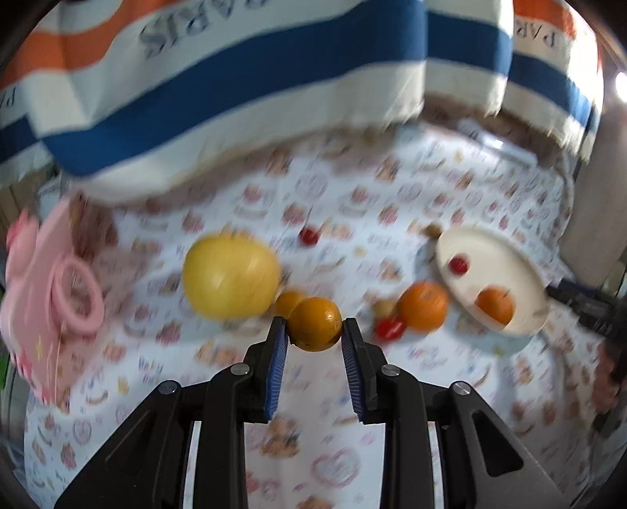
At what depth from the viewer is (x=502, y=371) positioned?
0.174 m

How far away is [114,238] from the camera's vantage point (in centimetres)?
24.9

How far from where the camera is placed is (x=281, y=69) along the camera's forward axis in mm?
159

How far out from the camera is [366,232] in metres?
0.327

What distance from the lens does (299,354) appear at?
200 millimetres

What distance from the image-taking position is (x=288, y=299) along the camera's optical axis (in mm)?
216

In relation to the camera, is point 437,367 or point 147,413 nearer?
point 147,413

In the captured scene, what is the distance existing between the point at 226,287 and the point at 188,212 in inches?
6.20

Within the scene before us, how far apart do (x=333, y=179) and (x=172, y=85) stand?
0.680ft

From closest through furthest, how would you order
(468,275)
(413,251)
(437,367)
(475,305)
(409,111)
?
1. (409,111)
2. (437,367)
3. (475,305)
4. (468,275)
5. (413,251)

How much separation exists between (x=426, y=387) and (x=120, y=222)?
1.179ft

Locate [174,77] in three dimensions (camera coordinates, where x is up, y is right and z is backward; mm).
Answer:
(161, -123, -146)

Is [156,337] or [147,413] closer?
[147,413]

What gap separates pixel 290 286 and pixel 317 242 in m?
0.073

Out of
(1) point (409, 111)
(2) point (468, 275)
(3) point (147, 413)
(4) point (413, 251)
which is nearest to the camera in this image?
(3) point (147, 413)

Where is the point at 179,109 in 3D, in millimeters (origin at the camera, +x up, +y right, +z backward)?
(131, -119, -164)

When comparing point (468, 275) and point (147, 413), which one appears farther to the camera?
point (468, 275)

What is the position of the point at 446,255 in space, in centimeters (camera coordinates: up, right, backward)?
(-0.1, 17.2, -27.8)

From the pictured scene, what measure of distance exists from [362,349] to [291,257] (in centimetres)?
20.5

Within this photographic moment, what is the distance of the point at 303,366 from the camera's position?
0.628ft

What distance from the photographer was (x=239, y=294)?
6.68 inches

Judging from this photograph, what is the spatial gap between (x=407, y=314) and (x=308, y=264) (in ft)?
0.419

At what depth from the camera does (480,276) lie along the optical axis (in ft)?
0.868
